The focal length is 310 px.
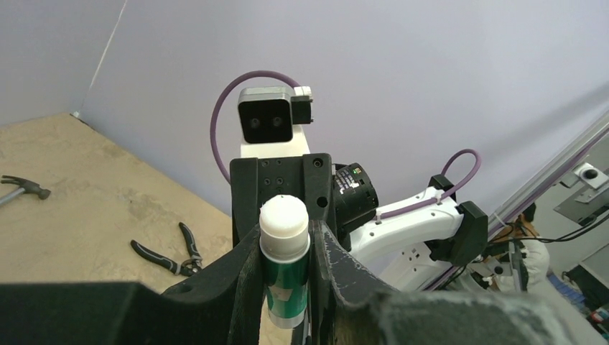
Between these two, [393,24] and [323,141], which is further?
[323,141]

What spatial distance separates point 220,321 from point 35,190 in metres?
0.647

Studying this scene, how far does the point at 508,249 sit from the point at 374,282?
0.933 meters

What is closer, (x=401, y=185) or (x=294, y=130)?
(x=294, y=130)

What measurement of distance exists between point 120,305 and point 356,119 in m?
0.740

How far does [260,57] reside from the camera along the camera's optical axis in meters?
0.712

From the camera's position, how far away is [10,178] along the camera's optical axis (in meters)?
0.512

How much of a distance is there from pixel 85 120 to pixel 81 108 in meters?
0.032

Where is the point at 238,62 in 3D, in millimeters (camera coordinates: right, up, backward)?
(-165, 263, -720)

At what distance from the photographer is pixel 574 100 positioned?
69.2 centimetres

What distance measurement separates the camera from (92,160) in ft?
2.203

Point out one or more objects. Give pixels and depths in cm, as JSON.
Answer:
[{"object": "green glue stick", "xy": [286, 269], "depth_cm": 11.7}, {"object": "hammer", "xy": [25, 188], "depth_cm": 51.3}]

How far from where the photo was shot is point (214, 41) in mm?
707

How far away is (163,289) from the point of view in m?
0.541

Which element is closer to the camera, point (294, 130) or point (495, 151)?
point (294, 130)

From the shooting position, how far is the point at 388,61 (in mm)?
693

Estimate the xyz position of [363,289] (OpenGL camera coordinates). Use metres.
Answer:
(0.014, -0.029, -0.077)

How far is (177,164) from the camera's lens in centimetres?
82.0
